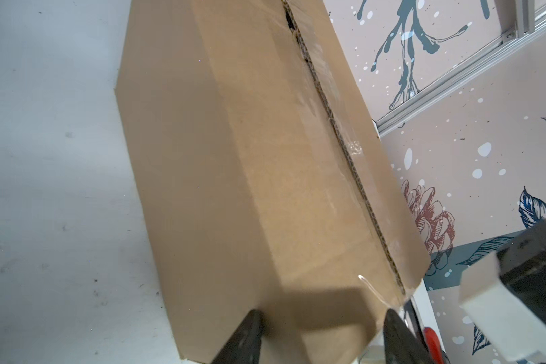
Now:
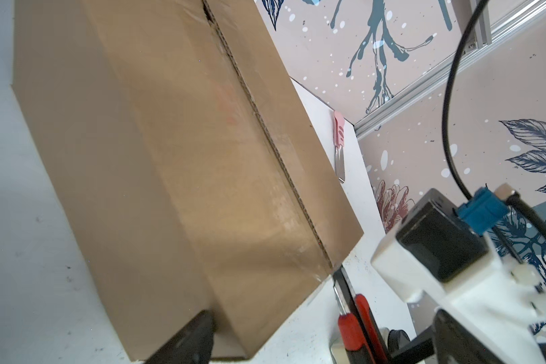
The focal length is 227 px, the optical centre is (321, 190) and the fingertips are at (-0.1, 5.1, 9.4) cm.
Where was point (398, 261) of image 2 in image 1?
[501, 309]
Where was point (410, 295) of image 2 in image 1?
[517, 354]
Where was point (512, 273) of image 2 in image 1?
out of view
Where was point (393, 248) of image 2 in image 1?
[496, 292]
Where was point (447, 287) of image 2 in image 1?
out of view
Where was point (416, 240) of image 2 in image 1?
[533, 289]
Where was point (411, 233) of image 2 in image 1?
[527, 278]
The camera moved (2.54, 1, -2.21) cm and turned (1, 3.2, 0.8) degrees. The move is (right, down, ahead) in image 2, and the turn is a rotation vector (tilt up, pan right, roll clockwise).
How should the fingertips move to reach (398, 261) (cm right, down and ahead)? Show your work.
Same point in image 1: (501, 309)
Lens distortion: small
Without the rotation = (501, 309) rotated by (-1, -3.2, -0.8) degrees = (484, 307)
Shift in x = 484 - 398 = 86 px
Pixels from centre = 484 - 321 = 163 px
Depth = (focal length * move right - pixels from centre * move ahead) / shift = (227 * 2.54 - 163 * (-2.21)) / 86 = (576.58 - (-360.23)) / 86 = 936.81 / 86 = 10.9 cm
Right of the camera ~ 3.7 cm
Down from the camera ~ 3.2 cm
From the fingertips = (right, down, depth) - fingertips = (3.7, 3.2, 10.9) - (-0.1, 5.1, 9.4) = (3.8, -1.9, 1.5) cm
Between the fingers? no
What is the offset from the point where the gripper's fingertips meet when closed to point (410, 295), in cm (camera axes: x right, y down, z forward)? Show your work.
Same point in image 1: (517, 354)
Lens distortion: small
Without the rotation = (517, 354) rotated by (-1, -3.2, -0.8) degrees = (500, 350)
Shift in x = 500 - 410 = 90 px
Pixels from centre = 500 - 321 = 179 px
Depth = (focal length * move right - pixels from centre * move ahead) / shift = (227 * 2.54 - 179 * (-2.21)) / 90 = (576.58 - (-395.59)) / 90 = 972.17 / 90 = 10.8 cm
Right of the camera ~ 4.2 cm
Down from the camera ~ 4.7 cm
From the fingertips = (right, down, depth) - fingertips = (4.2, 4.7, 10.8) - (-0.1, 5.1, 9.4) = (4.3, -0.4, 1.4) cm
Between the fingers? maybe
